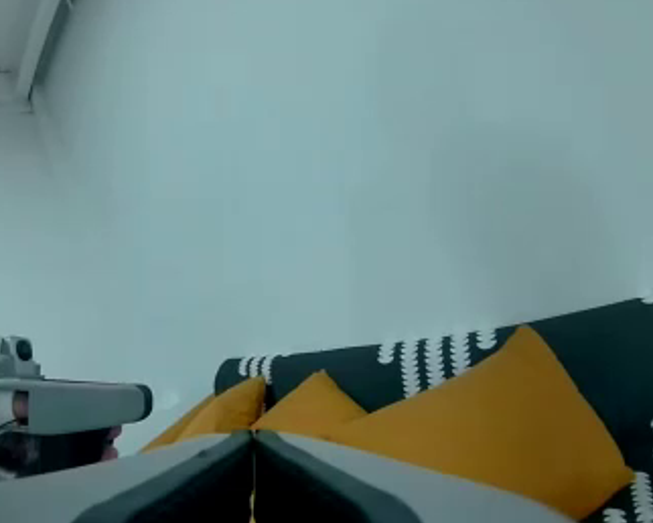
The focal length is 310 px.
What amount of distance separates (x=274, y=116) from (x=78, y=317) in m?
1.584

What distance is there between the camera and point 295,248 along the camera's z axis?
0.941 metres

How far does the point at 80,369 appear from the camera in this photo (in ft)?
4.308

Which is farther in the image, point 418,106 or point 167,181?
point 167,181

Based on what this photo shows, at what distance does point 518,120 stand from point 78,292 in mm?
2089

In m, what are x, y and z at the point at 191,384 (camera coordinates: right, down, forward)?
(-0.714, 0.674, 1.465)

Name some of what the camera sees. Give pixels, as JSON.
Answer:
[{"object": "orange cushions", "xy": [491, 420]}]

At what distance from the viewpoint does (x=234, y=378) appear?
1.161 m

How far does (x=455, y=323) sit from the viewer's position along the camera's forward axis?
31.25 inches

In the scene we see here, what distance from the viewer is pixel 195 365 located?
138.7 cm

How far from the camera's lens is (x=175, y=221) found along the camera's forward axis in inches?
45.00

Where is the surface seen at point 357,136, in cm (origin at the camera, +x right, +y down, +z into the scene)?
(8.7, -31.6, 76.8)

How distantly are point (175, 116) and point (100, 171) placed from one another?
69.0cm

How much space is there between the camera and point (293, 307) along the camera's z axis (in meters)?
1.011

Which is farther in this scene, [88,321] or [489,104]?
[88,321]

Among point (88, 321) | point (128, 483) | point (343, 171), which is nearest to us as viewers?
point (128, 483)

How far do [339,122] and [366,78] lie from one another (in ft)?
0.421

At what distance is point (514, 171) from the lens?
25.34 inches
